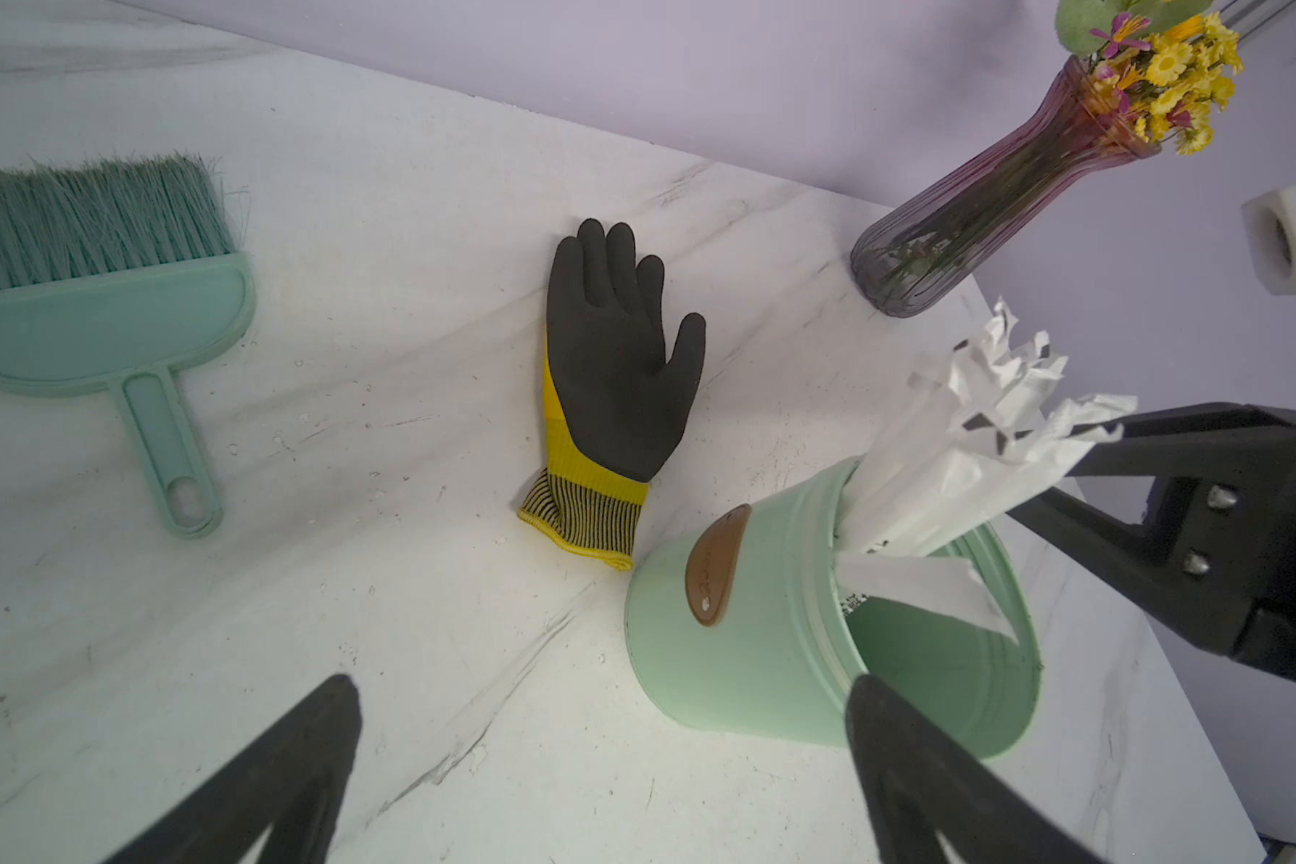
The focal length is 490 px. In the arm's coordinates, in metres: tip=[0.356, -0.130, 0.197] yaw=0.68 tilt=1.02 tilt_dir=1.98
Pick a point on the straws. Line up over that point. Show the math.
Straws: at (964, 450)
Going straight down, the gripper lands at: (465, 705)
Gap right in the picture: about 0.078 m
Gap up in the picture: about 0.050 m
Picture right, in the arm's axes = (cos(yaw), sin(yaw)) = (cos(0.68), sin(0.68)) = (0.778, 0.629)
Picture up, in the arm's axes = (-sin(yaw), cos(yaw)) = (-0.629, 0.778)
Move = gap right * picture right + gap up * picture up = 0.078 * (0.778, 0.629) + 0.050 * (-0.629, 0.778) = (0.029, 0.088) m
Target = tip + move = (0.356, -0.130) + (0.029, 0.088) = (0.385, -0.042) m
Distance to move = sqrt(0.029^2 + 0.088^2) = 0.093 m
Lined up before moving (within 0.02 m)? 0.093 >= 0.02, so no
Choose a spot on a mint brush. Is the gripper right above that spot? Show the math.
Mint brush: at (75, 299)
Going straight down, the gripper lands at: (465, 705)
Gap right in the picture: about -0.204 m
Gap up in the picture: about 0.156 m
Picture right, in the arm's axes = (cos(yaw), sin(yaw)) = (cos(0.68), sin(0.68)) = (0.778, 0.629)
Picture up, in the arm's axes = (-sin(yaw), cos(yaw)) = (-0.629, 0.778)
Move = gap right * picture right + gap up * picture up = -0.204 * (0.778, 0.629) + 0.156 * (-0.629, 0.778) = (-0.257, -0.007) m
Target = tip + move = (0.356, -0.130) + (-0.257, -0.007) = (0.099, -0.137) m
Distance to move = sqrt((-0.257)^2 + (-0.007)^2) = 0.257 m
Lined up (within 0.02 m)? 0.257 >= 0.02, so no
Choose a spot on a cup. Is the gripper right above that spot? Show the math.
Cup: at (753, 667)
Going straight down, the gripper lands at: (465, 705)
Gap right in the picture: about 0.095 m
Gap up in the picture: about 0.012 m
Picture right, in the arm's axes = (cos(yaw), sin(yaw)) = (cos(0.68), sin(0.68)) = (0.778, 0.629)
Picture up, in the arm's axes = (-sin(yaw), cos(yaw)) = (-0.629, 0.778)
Move = gap right * picture right + gap up * picture up = 0.095 * (0.778, 0.629) + 0.012 * (-0.629, 0.778) = (0.066, 0.069) m
Target = tip + move = (0.356, -0.130) + (0.066, 0.069) = (0.422, -0.061) m
Distance to move = sqrt(0.066^2 + 0.069^2) = 0.095 m
Lined up (within 0.02 m)? 0.095 >= 0.02, so no
